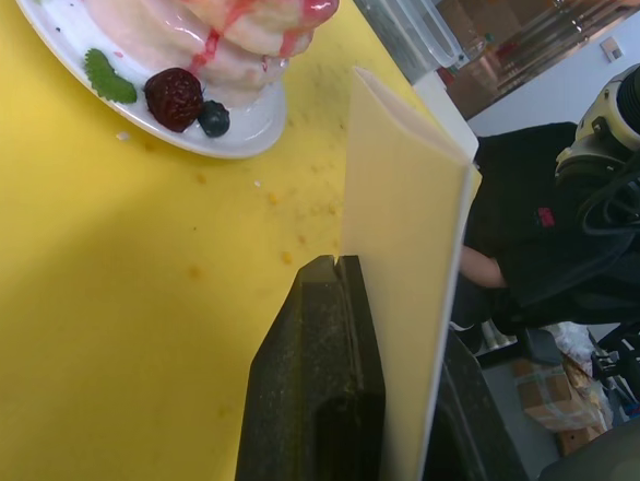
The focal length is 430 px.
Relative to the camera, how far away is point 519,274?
0.883m

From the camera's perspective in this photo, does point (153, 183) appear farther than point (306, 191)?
No

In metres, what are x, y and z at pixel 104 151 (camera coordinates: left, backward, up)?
(0.064, -0.125, 0.026)

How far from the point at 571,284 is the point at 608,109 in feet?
2.234

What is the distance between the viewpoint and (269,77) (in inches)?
6.16

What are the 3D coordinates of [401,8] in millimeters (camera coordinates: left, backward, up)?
(-79, -414, 226)

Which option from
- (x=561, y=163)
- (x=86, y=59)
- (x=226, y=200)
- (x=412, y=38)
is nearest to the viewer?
(x=86, y=59)

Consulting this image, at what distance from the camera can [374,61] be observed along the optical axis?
1.132ft

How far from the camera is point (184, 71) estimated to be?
5.15 inches

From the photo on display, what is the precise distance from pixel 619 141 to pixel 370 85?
0.253 meters

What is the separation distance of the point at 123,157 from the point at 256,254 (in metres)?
0.053

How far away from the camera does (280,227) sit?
0.554 ft

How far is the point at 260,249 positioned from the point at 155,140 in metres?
0.051

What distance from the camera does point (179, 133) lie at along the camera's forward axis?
0.135 metres

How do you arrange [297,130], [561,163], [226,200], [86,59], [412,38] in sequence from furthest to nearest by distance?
[412,38], [561,163], [297,130], [226,200], [86,59]

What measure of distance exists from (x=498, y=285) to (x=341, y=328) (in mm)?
1010

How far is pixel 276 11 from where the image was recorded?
12.5 cm

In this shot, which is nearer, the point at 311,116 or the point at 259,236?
the point at 259,236

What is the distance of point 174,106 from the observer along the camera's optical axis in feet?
0.417

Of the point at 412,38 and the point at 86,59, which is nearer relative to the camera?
the point at 86,59

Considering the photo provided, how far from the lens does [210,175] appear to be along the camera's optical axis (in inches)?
6.02

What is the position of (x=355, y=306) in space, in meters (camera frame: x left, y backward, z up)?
(-0.005, -0.067, -0.010)

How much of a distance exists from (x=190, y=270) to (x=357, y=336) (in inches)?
3.08
